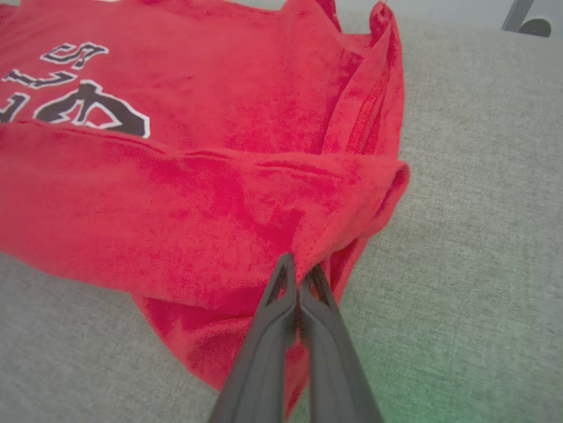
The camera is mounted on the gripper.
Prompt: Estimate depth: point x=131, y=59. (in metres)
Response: 0.195 m

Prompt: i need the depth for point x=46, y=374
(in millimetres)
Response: 120 mm

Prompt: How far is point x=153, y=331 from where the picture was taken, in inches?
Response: 4.6 in

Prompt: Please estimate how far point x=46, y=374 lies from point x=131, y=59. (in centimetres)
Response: 18.5 cm

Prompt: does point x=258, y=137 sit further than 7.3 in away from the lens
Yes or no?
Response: No

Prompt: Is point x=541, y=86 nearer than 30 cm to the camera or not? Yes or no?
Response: Yes

